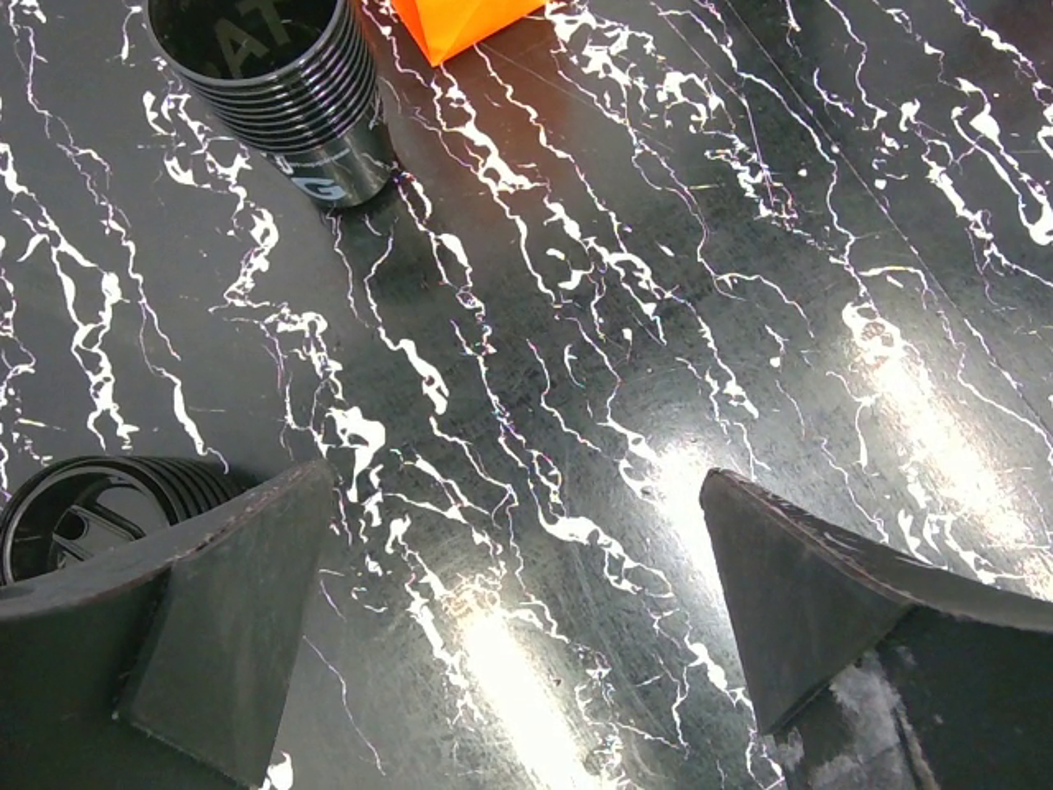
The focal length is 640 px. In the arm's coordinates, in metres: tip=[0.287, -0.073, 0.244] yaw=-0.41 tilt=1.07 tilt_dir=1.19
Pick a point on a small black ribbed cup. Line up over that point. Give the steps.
Small black ribbed cup: pixel (308, 107)
Where the gripper would land: (542, 514)
Gap right in the picture ≈ -0.110 m
Gap up in the picture ≈ 0.182 m
Picture right, in the arm's axes = (cos(yaw), sin(yaw)) = (cos(-0.41), sin(-0.41)) = (0.917, -0.399)
Picture up, in the arm's axes = (-sin(yaw), cos(yaw)) = (0.399, 0.917)
Move = gap right × picture right + gap up × picture up = -0.110 × (0.917, -0.399) + 0.182 × (0.399, 0.917) = (-0.028, 0.211) m
New position = tip + move = (0.287, -0.073) + (-0.028, 0.211) = (0.259, 0.138) m
Length of the move = √((-0.028)² + 0.211²) = 0.213 m
Already lined up (within 0.02 m)? 0.213 ≥ 0.02, so no
